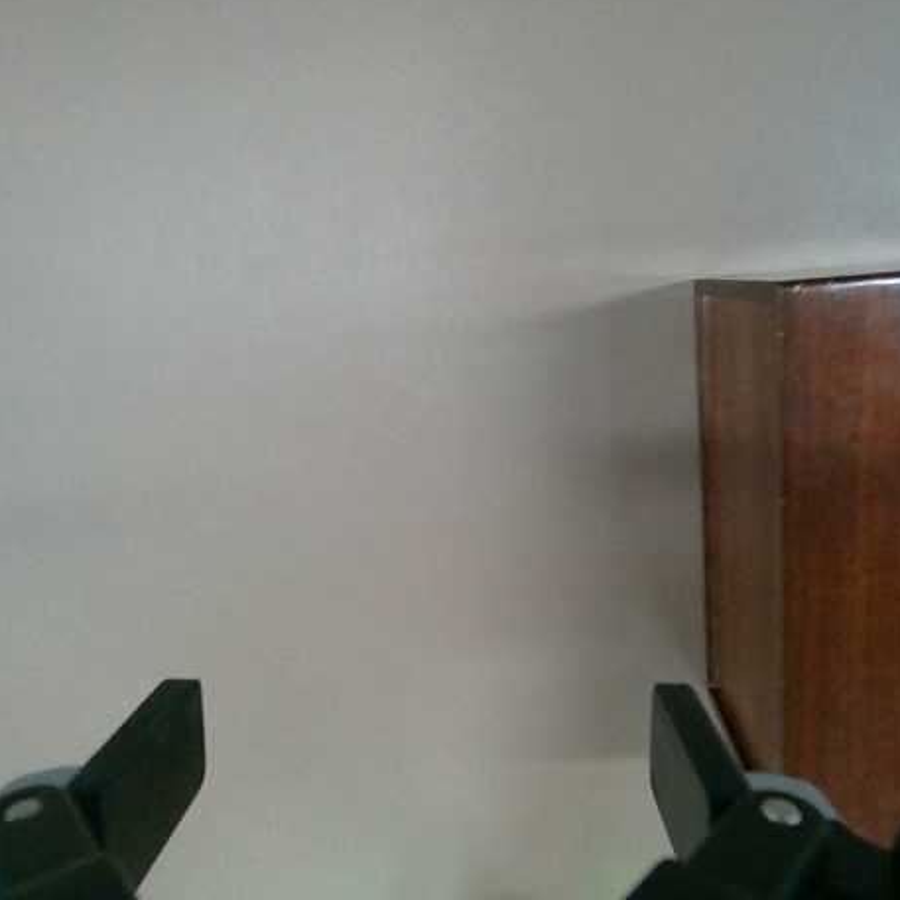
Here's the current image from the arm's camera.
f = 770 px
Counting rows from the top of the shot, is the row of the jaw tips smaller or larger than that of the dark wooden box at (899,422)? larger
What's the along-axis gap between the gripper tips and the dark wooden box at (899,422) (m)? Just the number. 0.229
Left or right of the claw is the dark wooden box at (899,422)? right
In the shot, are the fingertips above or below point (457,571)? below
